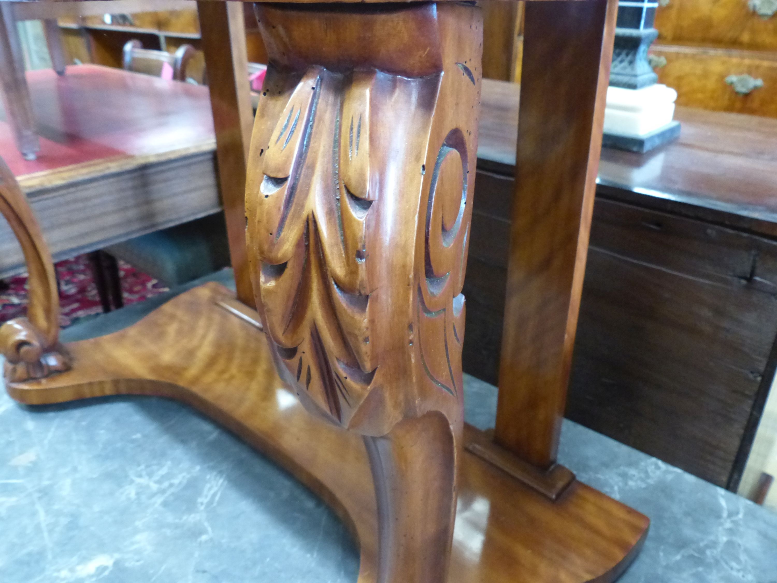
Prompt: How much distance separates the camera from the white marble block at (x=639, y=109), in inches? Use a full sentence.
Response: From the lens, the white marble block at (x=639, y=109) is about 70.5 in away.

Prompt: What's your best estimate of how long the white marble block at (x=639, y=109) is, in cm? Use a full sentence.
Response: Measured end to end, the white marble block at (x=639, y=109) is approximately 14.2 cm.

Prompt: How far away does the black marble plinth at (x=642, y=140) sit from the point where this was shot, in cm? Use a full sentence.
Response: Seen from the camera, the black marble plinth at (x=642, y=140) lies at a depth of 178.4 cm.

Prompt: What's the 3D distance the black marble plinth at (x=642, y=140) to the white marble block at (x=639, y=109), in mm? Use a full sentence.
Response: The distance separating the black marble plinth at (x=642, y=140) and the white marble block at (x=639, y=109) is roughly 62 mm.

